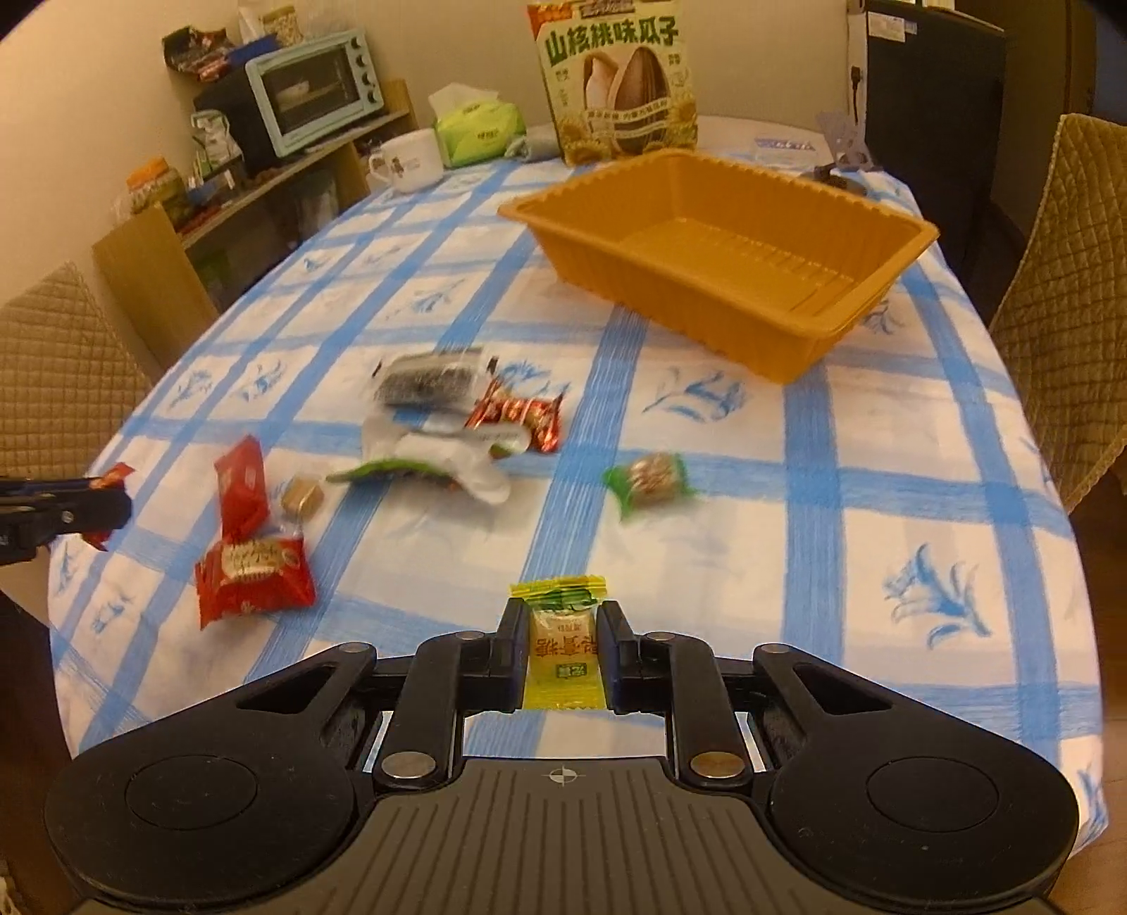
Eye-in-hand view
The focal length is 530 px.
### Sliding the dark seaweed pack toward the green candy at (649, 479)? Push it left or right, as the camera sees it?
right

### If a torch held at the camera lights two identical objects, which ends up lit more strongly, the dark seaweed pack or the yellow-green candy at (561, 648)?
the yellow-green candy

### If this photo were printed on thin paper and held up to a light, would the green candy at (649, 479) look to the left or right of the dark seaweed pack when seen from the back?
left

